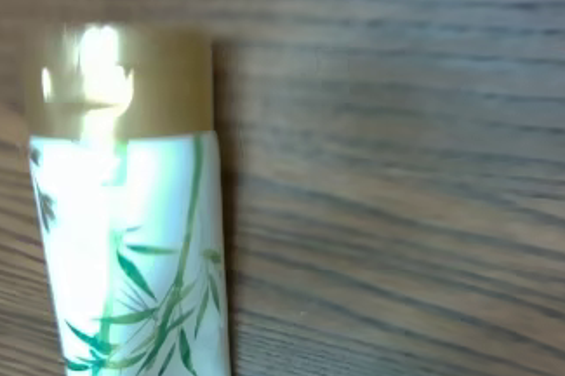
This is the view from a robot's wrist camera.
Taking the top-left corner as the origin, which would have the maximum y pixel coordinate, the gold cap at [117, 75] or the tube?
Answer: the tube
If paint floods the photo upward from the bottom, does the gold cap at [117, 75] stay clear of it longer than the tube?
Answer: yes
Hooking the tube and towing it leftward across the picture would take it which way, toward the centre or away from the centre?
Answer: away from the centre
